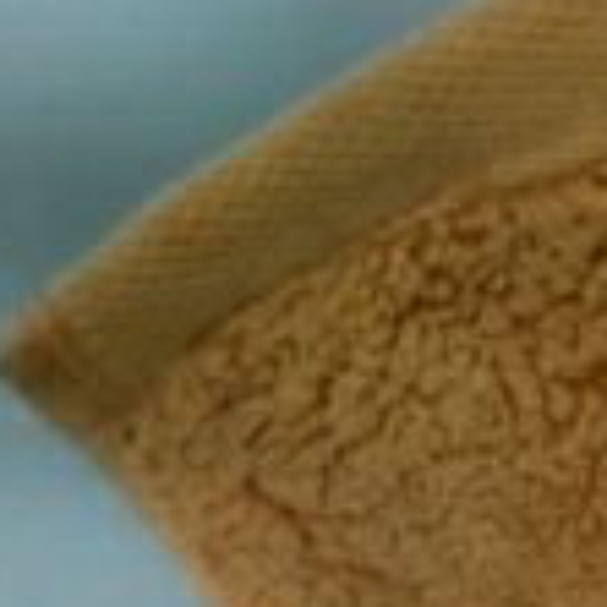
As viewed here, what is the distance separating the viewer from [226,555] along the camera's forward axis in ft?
0.271

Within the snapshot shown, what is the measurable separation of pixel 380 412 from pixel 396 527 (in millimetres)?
12

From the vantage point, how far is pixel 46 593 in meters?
0.092

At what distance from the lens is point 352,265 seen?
73mm

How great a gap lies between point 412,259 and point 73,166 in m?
0.033

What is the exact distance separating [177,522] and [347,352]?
0.025 meters

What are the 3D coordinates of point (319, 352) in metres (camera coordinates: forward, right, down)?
(0.075, 0.001, 0.004)

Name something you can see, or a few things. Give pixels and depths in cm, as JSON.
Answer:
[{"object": "towel", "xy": [418, 434], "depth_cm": 7.6}]

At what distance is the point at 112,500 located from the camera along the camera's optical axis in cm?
8.8

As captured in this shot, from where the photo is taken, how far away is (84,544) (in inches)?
3.54

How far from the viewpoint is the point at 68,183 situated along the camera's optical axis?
0.261 ft

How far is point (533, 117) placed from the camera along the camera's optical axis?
70mm

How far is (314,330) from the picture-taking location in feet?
0.244

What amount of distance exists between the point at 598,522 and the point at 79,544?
54 mm

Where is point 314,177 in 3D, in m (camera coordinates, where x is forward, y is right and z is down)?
(0.068, 0.001, -0.010)
